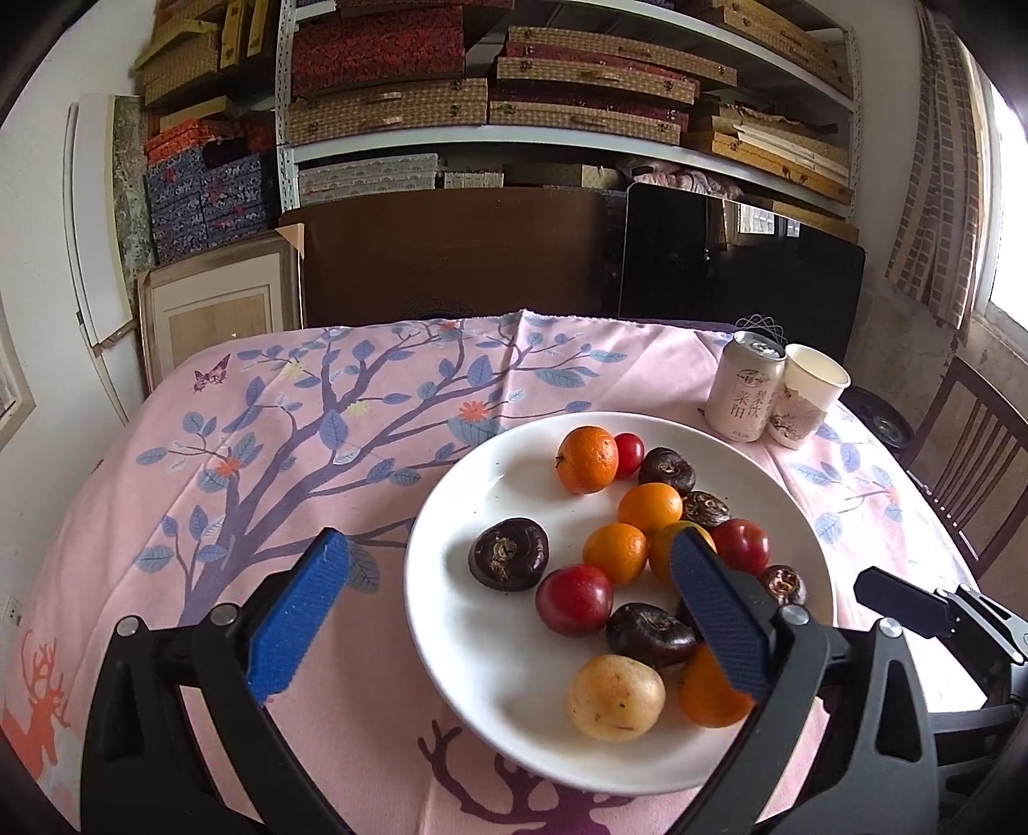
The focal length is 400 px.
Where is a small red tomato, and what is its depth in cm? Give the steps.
Location: (628, 453)
Endpoints: (629, 433), (630, 475)
Apparent size = √((630 - 629)² + (475 - 433)²) = 42 px
True size ≈ 3.0 cm
Distance = focal length · true size / apparent size = 400 · 3.0 / 42 = 28.6 cm
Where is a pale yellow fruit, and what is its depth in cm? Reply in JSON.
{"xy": [616, 696], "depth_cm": 12.7}
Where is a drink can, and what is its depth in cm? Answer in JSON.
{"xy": [745, 385], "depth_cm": 29.6}
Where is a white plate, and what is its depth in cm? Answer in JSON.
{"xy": [487, 654], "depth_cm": 17.6}
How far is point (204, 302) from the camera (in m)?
0.87
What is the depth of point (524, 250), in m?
0.98
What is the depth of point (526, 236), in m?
0.96
